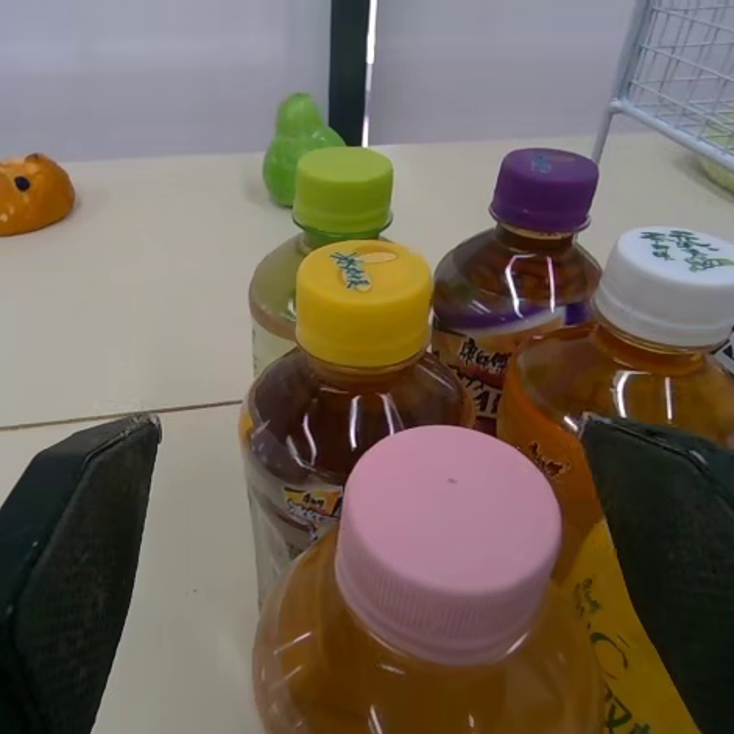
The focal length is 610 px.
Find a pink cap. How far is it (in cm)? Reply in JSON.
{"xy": [448, 549], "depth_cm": 7.7}
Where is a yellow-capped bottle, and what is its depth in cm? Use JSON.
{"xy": [360, 381], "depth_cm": 13.6}
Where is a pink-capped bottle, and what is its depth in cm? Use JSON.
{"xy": [419, 630], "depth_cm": 7.8}
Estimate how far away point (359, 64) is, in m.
0.73
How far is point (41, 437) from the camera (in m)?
0.31
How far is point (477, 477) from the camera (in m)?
0.09
